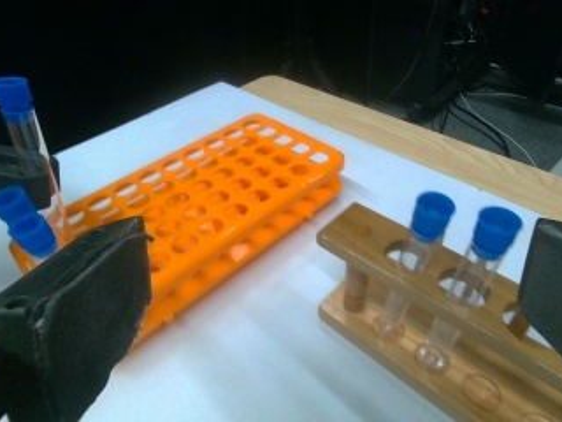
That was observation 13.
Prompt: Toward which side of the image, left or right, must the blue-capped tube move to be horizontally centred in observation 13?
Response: left

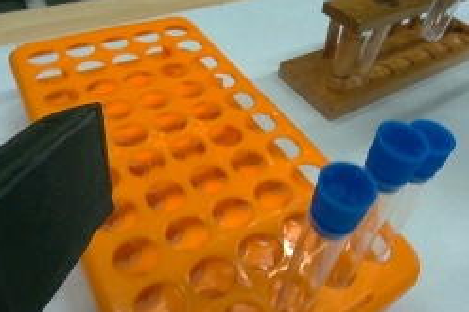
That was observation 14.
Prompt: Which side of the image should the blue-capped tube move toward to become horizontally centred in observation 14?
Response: left

